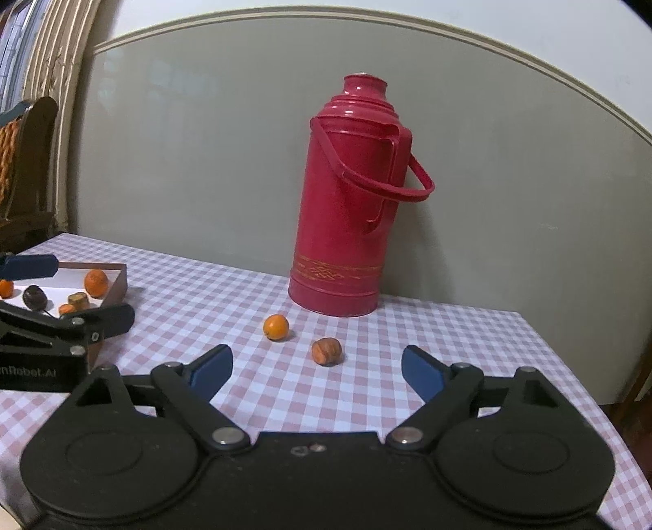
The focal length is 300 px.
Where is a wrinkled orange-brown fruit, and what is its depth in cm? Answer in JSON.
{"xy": [326, 351], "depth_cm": 32.9}
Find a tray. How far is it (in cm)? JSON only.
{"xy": [116, 285], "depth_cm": 35.1}
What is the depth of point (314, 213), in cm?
43.2
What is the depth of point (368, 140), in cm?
37.5
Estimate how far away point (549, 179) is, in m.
0.466
